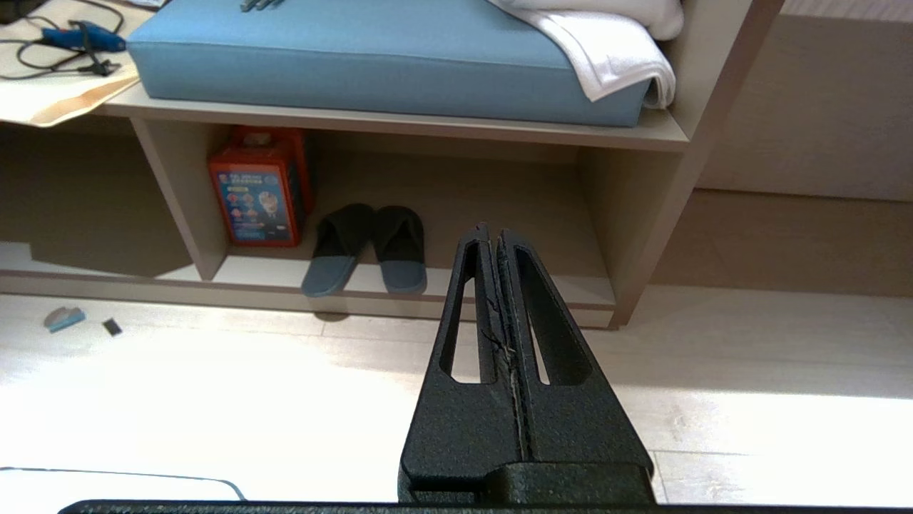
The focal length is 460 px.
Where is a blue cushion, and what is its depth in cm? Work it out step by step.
Pixel: (442, 58)
Endpoints: (129, 37), (569, 64)
Size in pixels = √((569 - 129)² + (64 - 37)²) = 441 px
Real size ≈ 58.3 cm
Distance = focal length × real size / size in pixels = 460 × 58.3 / 441 = 60.8 cm
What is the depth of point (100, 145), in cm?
115.1
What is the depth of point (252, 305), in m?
0.912
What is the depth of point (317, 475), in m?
0.699
